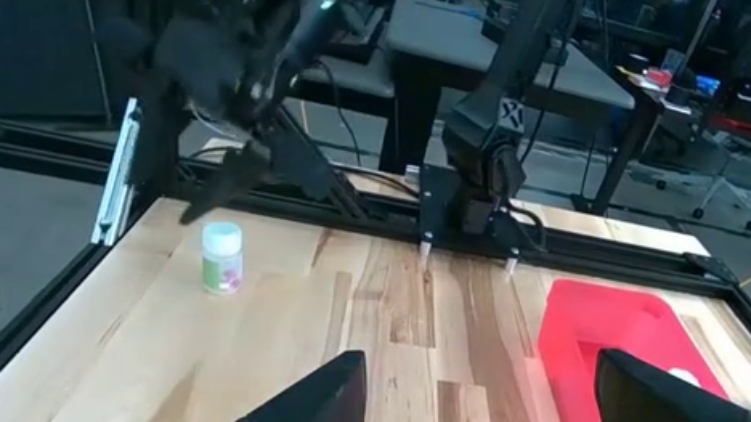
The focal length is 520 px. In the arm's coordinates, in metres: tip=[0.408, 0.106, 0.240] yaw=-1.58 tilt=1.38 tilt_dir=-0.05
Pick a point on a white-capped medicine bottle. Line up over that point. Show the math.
White-capped medicine bottle: at (223, 235)
Going straight down, the gripper lands: below the image
Error right in the image: about -0.163 m
Error up in the image: about 0.310 m
Image right, in the arm's axes = (cos(yaw), sin(yaw)) = (cos(-1.58), sin(-1.58)) = (-0.009, -1.000)
Image up, in the arm's axes = (-sin(yaw), cos(yaw)) = (1.000, -0.009)
Move = error right * image right + error up * image up = -0.163 * (-0.009, -1.000) + 0.310 * (1.000, -0.009) = (0.311, 0.160) m
Goal = tip + move = (0.408, 0.106) + (0.311, 0.160) = (0.719, 0.266) m
Distance to move = sqrt(0.311^2 + 0.160^2) = 0.350 m
Lined up already (within 0.02 m)? 0.350 >= 0.02, so no
